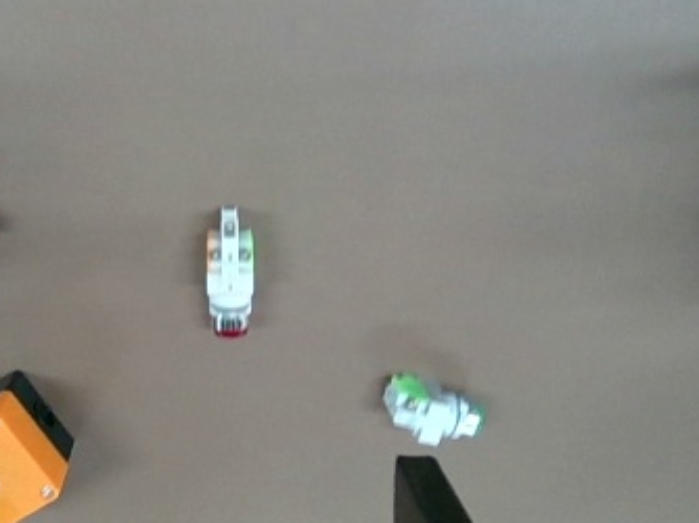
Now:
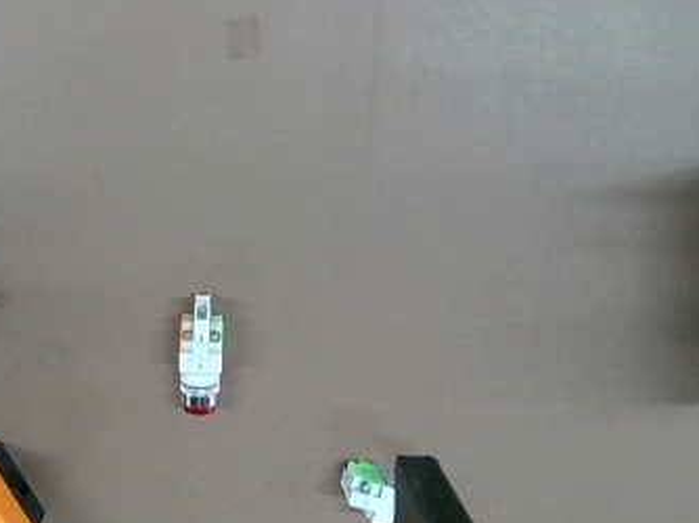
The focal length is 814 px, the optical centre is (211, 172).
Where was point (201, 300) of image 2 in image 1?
[228, 215]
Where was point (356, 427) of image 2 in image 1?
[400, 341]
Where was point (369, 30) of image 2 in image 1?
out of view
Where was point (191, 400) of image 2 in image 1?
[222, 323]
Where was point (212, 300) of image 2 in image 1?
[239, 214]
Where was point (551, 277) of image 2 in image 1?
[611, 173]
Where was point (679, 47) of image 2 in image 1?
out of view
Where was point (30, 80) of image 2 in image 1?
out of view
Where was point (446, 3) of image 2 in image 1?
out of view
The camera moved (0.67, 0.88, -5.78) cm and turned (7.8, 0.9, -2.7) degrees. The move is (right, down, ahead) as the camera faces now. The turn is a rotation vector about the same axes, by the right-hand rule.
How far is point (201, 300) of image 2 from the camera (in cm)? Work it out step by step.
Same point in image 1: (228, 215)
Lens distortion: small
With the camera's turn undone = (228, 215) rotated by (-7.8, -0.9, 2.7) degrees = (211, 328)
Parallax in y = 328 - 300 = 28 px
Pixels from centre = 328 - 172 = 156 px
Depth = (focal length * move down - pixels from centre * move ahead) / parallax = (814 * 0.88 - 156 * (-5.78)) / 28 = (716.32 - (-901.68)) / 28 = 1618 / 28 = 57.8 cm
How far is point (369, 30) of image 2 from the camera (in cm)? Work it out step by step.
Same point in image 1: out of view, so can't triangulate
Estimated depth ≈ 57.1 cm
